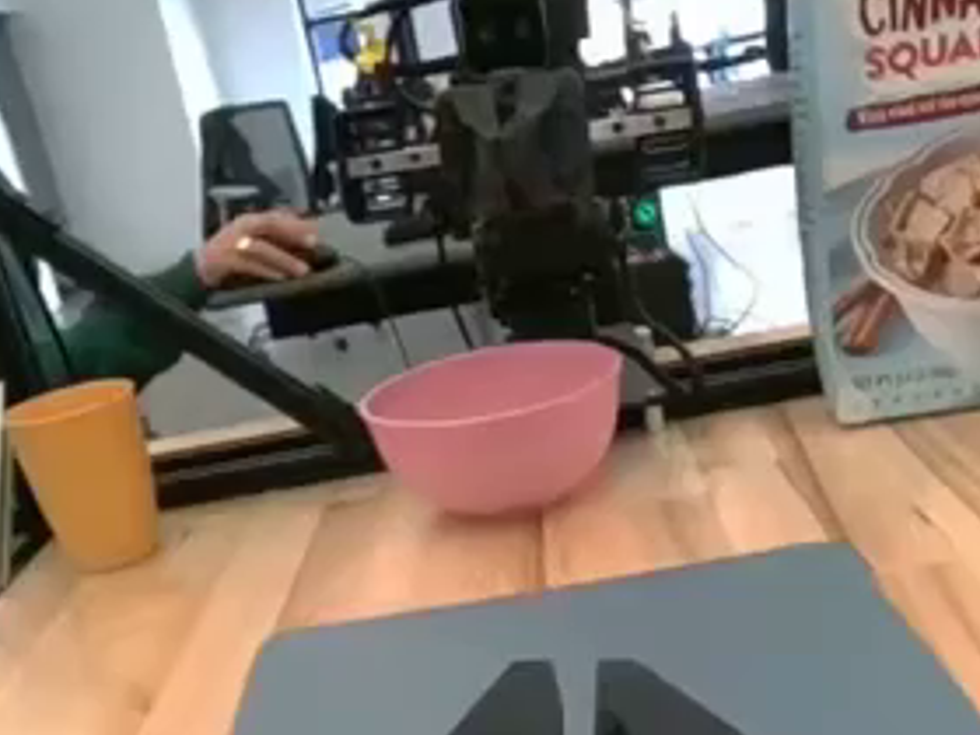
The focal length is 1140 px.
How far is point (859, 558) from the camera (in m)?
0.52
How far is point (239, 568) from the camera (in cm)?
65.0
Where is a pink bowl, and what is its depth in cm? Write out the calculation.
Location: (512, 460)
Edge pixels: (380, 446), (613, 413)
Apparent size = sqrt((613 - 380)^2 + (446 - 413)^2) = 235 px
Physical size: about 12.8 cm
Depth = focal length * physical size / apparent size = 1140 * 12.8 / 235 = 62.1 cm
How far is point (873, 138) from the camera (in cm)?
60.0
